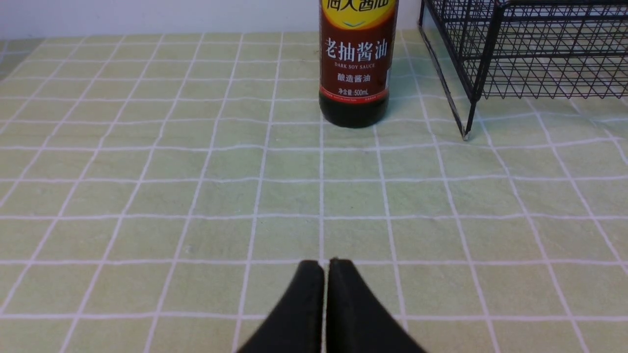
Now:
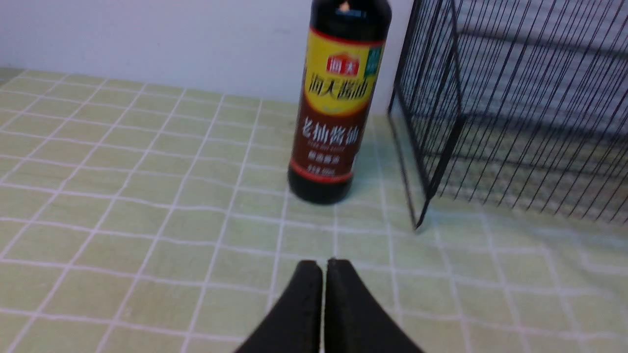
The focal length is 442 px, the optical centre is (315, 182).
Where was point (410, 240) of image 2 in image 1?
[460, 148]
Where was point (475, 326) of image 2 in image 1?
[541, 223]
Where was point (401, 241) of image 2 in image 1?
[450, 150]
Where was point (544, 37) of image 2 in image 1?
out of view
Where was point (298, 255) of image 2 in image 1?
[344, 177]
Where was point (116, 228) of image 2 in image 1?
[160, 175]
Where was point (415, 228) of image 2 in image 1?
[463, 135]
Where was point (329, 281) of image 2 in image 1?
on the gripper
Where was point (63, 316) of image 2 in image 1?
[125, 262]
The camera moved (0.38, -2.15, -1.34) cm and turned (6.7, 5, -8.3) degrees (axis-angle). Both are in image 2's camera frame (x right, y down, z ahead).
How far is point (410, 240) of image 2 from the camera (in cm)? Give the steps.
Match in image 1: (460, 148)
Lens distortion: small
With the camera's turn undone = (460, 148) rotated by (-6.7, -5, 8.3) degrees = (418, 218)
Shift in y = 218 - 240 = -22 px
Pixels from centre = 218 - 182 = 36 px
Depth = (focal length * move down - pixels from centre * move ahead) / shift = (442 * (-2.15) - 36 * (-1.34)) / (-22) = (-950.3 - (-48.24)) / (-22) = -902.06 / (-22) = 41.0 cm
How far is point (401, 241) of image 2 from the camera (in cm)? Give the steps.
Match in image 1: (450, 150)
Lens distortion: small
With the camera's turn undone = (450, 150) rotated by (-6.7, -5, 8.3) degrees = (408, 218)
Shift in y = 218 - 241 = -23 px
Pixels from centre = 218 - 182 = 36 px
Depth = (focal length * move down - pixels from centre * move ahead) / shift = (442 * (-2.15) - 36 * (-1.34)) / (-23) = (-950.3 - (-48.24)) / (-23) = -902.06 / (-23) = 39.2 cm
